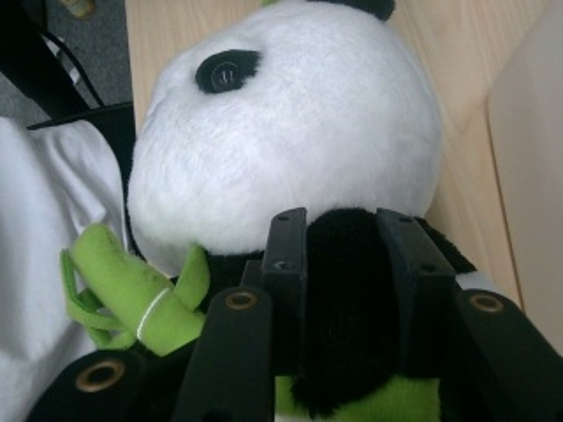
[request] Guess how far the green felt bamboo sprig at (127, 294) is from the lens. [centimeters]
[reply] About 10.6 cm from the camera.
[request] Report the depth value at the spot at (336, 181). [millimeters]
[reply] Looks like 122 mm.
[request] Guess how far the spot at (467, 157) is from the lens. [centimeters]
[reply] 25.9 cm, roughly.
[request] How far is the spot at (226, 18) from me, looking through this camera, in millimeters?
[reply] Maybe 306 mm.
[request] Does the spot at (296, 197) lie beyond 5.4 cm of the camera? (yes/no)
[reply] Yes
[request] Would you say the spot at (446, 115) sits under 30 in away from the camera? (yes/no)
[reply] Yes
